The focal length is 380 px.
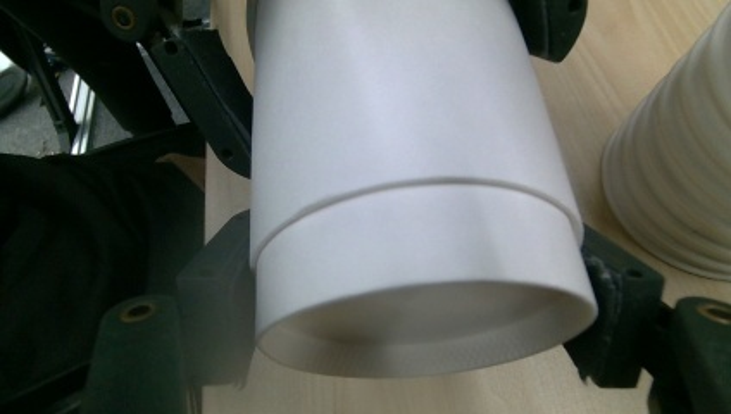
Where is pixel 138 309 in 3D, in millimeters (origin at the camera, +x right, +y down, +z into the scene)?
(-39, 18, 64)

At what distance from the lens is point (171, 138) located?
0.409 meters

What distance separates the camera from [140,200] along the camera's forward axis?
0.270 m

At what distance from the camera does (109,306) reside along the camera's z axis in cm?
21.8

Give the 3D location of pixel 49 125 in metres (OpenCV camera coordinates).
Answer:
(-0.971, -0.255, 1.144)

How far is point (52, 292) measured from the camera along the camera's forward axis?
0.216 m

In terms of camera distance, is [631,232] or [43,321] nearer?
[631,232]

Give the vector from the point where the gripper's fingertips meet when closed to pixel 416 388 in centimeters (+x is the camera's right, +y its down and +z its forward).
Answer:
(1.3, 6.6, 4.1)

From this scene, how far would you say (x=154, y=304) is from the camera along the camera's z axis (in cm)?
6.4

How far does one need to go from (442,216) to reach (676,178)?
13.1 centimetres

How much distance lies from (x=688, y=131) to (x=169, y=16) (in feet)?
0.515

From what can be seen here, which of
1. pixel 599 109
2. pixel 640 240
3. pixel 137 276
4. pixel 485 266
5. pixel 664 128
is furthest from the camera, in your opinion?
pixel 137 276

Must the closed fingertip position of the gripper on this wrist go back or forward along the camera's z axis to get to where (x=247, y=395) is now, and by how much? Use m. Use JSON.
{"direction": "forward", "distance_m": 0.050}

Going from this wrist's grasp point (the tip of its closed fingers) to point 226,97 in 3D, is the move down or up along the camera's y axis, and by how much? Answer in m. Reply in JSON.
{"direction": "up", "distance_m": 0.036}

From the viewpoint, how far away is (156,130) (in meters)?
0.464

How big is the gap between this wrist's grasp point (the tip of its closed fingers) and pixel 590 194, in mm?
117

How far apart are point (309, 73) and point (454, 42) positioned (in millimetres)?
25

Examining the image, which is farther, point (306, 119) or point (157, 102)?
point (157, 102)

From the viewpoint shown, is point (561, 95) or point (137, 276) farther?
point (137, 276)

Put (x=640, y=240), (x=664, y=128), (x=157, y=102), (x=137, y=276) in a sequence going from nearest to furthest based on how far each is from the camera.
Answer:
(x=664, y=128)
(x=640, y=240)
(x=137, y=276)
(x=157, y=102)

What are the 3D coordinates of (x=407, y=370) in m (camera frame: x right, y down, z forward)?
(0.011, 0.039, 0.090)

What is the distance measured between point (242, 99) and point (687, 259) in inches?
6.92

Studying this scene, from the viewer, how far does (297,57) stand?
0.068 meters

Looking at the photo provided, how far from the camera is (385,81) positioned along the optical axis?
5.9cm

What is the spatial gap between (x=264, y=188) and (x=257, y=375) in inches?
5.13

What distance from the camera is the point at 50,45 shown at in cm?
34.4
